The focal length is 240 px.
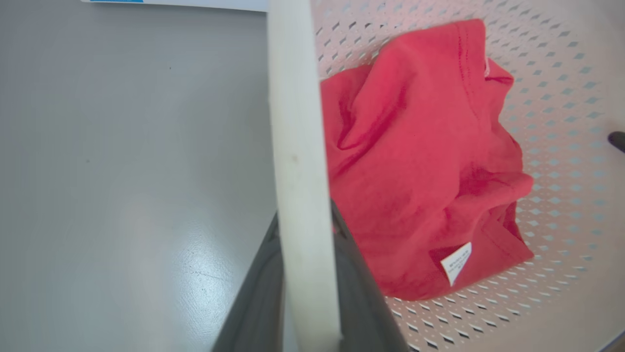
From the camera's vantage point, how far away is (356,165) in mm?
148

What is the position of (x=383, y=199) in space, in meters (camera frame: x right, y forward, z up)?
(0.047, 0.153, -0.020)

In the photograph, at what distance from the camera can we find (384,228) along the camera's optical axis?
0.154m

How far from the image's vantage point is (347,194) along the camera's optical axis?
0.151m

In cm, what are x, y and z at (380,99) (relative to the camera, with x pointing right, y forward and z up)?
(4.4, 14.9, 4.4)

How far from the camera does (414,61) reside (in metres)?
0.146

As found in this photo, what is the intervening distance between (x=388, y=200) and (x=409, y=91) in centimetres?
6.9

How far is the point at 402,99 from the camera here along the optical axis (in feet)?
0.484

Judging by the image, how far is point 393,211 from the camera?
0.153m

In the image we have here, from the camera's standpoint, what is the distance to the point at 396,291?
0.539 ft

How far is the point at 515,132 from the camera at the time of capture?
0.195m

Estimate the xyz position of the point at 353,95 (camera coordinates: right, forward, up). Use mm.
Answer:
(28, 155, 48)

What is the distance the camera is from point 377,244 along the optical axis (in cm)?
15.3
